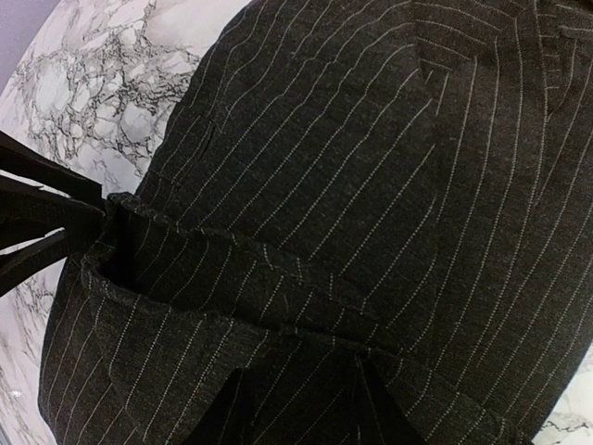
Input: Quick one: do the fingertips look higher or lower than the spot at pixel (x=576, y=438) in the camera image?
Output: In the camera image, the fingertips appear higher than the spot at pixel (x=576, y=438).
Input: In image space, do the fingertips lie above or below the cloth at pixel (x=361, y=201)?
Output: The fingertips appear below the cloth at pixel (x=361, y=201) in the picture.
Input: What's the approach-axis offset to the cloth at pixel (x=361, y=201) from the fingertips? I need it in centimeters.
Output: The cloth at pixel (x=361, y=201): 3.4 centimeters.
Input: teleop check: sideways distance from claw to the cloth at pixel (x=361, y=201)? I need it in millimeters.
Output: Close to 23 millimeters right.
